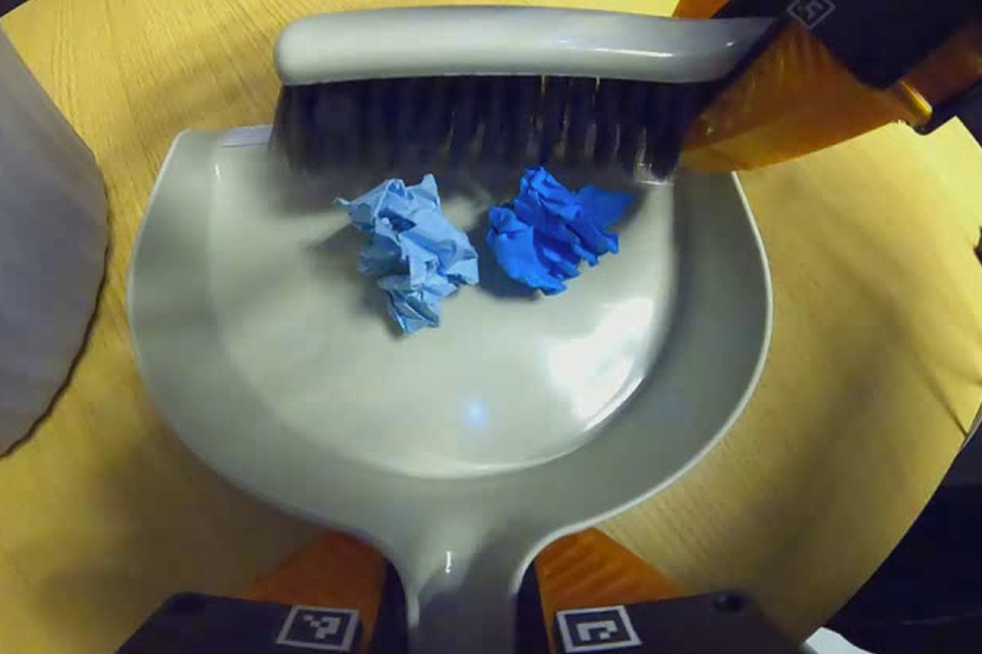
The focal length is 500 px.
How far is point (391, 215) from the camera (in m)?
0.131
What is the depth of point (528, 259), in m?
0.142
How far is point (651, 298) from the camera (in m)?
0.155
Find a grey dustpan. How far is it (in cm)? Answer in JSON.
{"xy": [331, 377], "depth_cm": 14.7}
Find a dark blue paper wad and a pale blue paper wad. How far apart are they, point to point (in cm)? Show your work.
Dark blue paper wad: pixel (549, 227), depth ≈ 13.9 cm
Pale blue paper wad: pixel (410, 251), depth ≈ 13.3 cm
Offset in the image plane ≈ 4.0 cm
Depth offset = 13.9 - 13.3 = 0.6 cm
Straight-line distance = √(offset in the image plane² + depth offset²) = √(4.0² + 0.6²) = 4.0 cm
